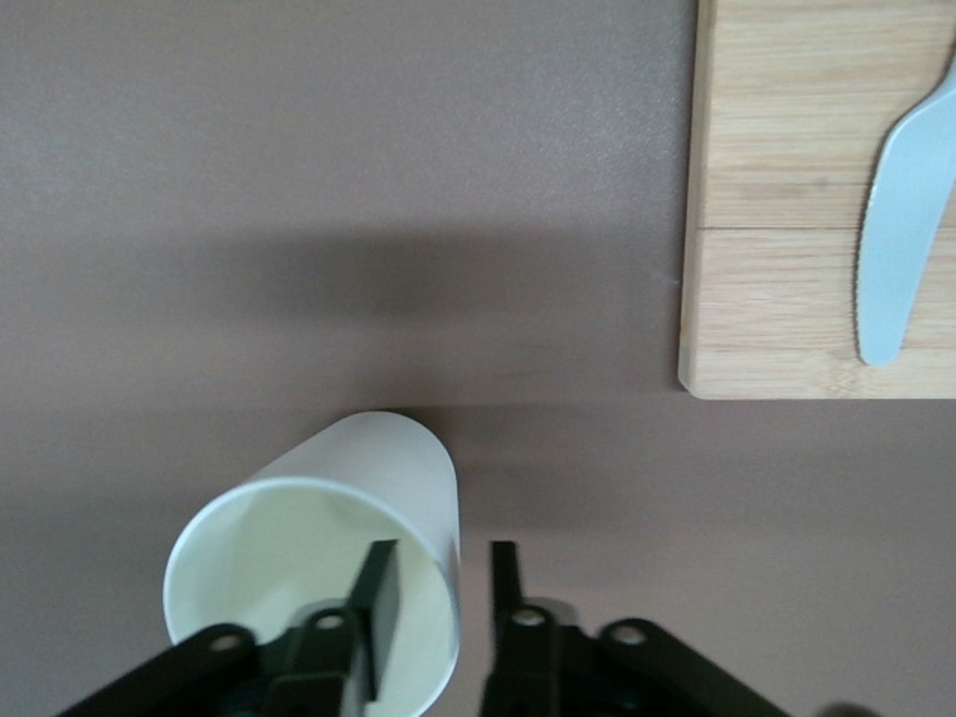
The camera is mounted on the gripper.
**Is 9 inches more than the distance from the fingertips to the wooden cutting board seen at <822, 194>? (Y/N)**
Y

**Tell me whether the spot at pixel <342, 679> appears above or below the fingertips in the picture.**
below

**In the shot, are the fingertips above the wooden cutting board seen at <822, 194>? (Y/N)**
N

